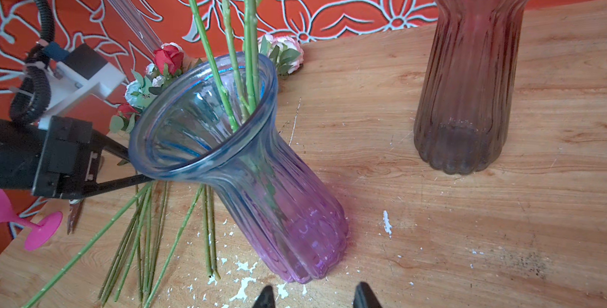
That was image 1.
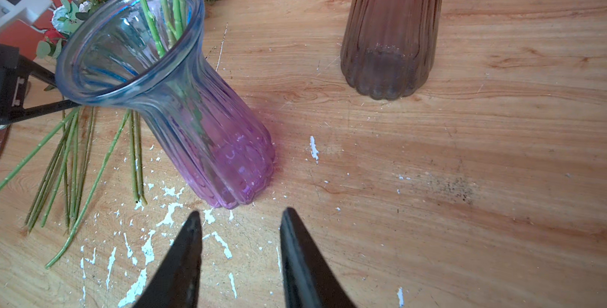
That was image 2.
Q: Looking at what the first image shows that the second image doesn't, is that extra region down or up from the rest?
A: Up.
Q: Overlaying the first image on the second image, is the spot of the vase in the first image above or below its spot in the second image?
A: Below.
